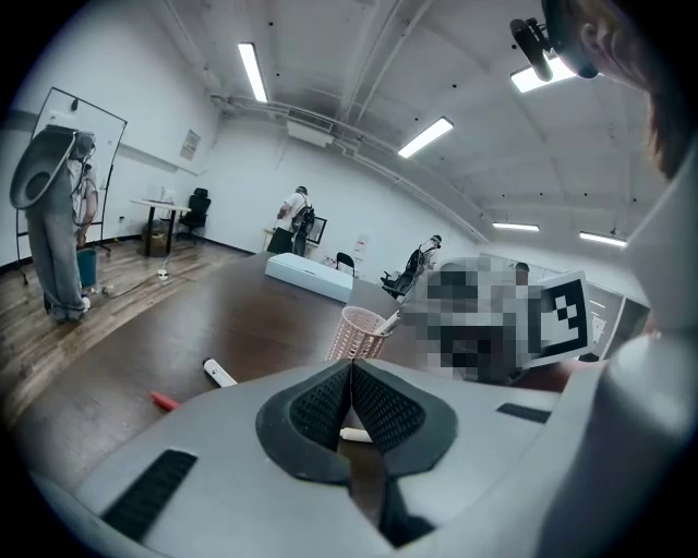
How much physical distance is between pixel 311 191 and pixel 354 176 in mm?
1101

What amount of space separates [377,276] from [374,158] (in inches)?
113.55

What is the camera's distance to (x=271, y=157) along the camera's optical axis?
9.951ft

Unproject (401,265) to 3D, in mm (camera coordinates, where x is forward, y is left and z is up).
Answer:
(4326, -1375, 367)

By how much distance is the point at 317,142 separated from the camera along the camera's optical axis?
2950 millimetres

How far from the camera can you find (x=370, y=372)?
89 mm

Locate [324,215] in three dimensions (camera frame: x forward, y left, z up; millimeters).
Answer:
(3629, 611, 1474)

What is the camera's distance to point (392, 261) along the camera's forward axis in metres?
4.23

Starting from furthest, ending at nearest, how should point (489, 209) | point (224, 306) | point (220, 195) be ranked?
point (489, 209), point (220, 195), point (224, 306)

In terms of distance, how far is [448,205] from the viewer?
3.95m

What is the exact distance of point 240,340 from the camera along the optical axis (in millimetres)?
231

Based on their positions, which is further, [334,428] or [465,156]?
[465,156]

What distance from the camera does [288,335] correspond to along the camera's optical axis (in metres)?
0.30

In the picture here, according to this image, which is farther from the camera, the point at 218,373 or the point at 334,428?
the point at 218,373

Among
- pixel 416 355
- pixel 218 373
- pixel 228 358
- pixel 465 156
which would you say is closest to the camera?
pixel 218 373

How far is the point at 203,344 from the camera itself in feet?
0.60

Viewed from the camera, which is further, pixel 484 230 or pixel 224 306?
pixel 484 230

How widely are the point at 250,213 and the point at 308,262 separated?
357.1 centimetres

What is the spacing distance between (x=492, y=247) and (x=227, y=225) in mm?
7627

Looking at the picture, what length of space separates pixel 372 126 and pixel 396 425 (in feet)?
14.35

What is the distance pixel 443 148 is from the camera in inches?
107.57

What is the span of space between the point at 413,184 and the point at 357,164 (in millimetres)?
1438

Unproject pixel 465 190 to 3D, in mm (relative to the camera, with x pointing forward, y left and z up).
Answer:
(3794, -3240, 2529)
